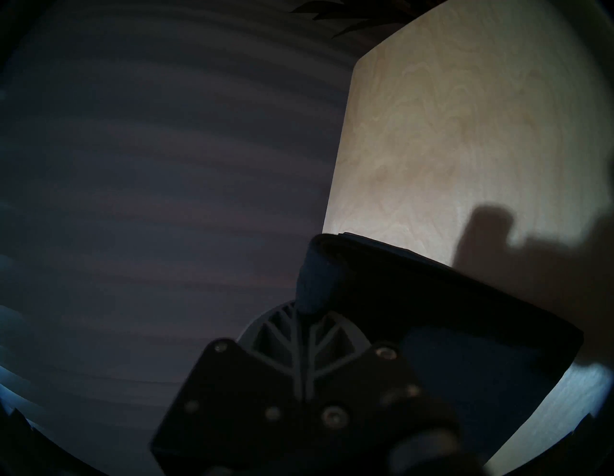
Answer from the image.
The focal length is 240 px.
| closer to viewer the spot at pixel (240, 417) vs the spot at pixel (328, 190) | The spot at pixel (240, 417) |
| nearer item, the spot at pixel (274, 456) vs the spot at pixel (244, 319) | The spot at pixel (274, 456) |
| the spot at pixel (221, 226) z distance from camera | 84.3 centimetres |
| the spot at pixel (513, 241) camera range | 13.7 centimetres |
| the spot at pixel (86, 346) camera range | 75.2 centimetres |
